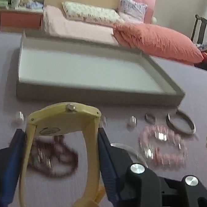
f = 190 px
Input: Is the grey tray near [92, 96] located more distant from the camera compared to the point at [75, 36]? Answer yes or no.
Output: no
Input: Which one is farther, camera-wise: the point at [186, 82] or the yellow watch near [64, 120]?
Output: The point at [186, 82] is the more distant one.
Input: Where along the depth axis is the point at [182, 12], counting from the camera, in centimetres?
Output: It's roughly 264.2 cm from the lens.
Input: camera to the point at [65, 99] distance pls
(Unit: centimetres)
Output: It's about 28.6 cm away.
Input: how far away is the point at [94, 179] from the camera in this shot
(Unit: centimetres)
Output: I'd say 10.2 cm.
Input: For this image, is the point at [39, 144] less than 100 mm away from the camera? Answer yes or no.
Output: no
